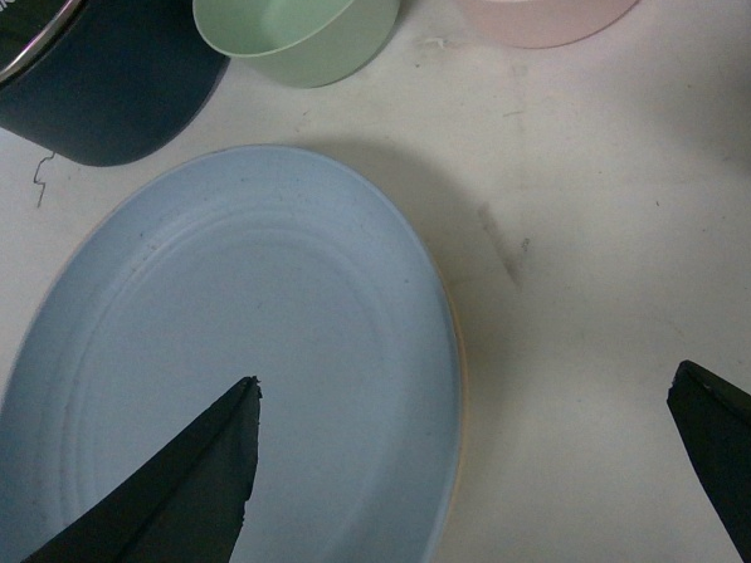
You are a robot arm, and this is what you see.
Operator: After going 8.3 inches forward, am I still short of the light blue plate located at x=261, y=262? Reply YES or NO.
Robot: NO
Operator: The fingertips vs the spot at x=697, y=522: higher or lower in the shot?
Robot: higher
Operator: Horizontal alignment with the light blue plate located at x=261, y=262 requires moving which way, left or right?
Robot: left
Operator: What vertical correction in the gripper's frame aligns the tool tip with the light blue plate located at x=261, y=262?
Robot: 2.1 inches down
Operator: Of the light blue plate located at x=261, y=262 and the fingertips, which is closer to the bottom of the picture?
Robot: the fingertips
